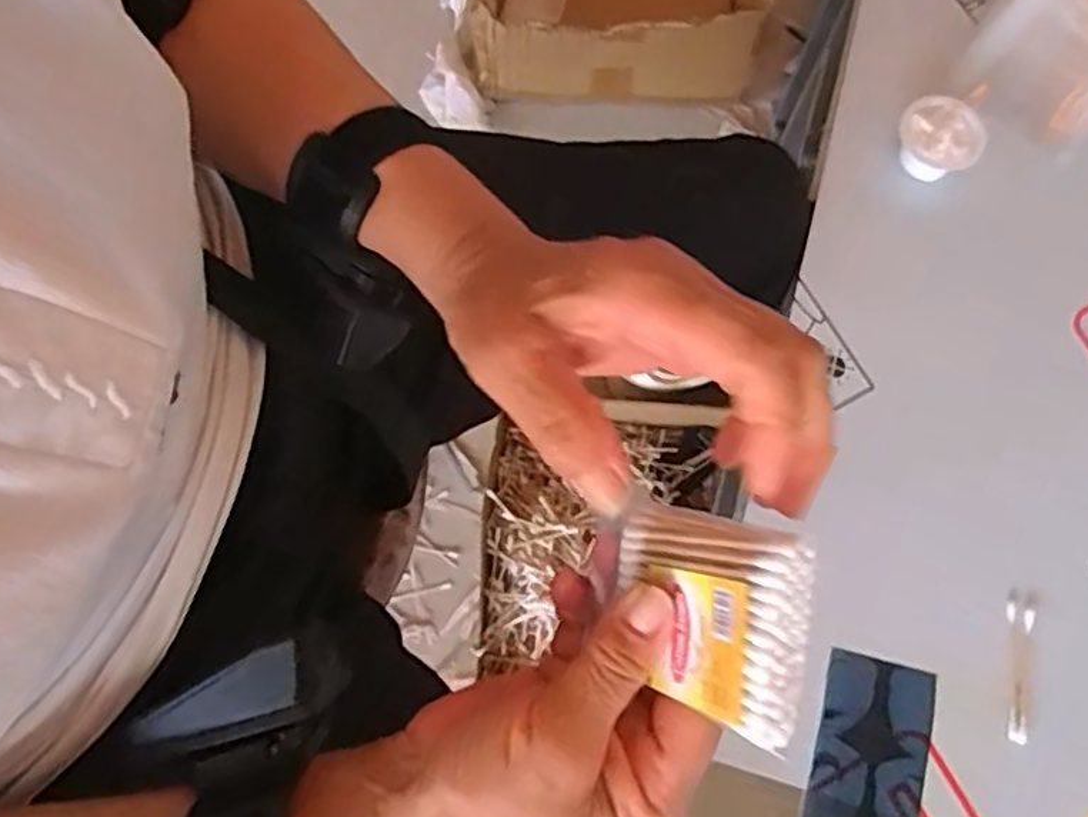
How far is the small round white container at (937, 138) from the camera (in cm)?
54.4
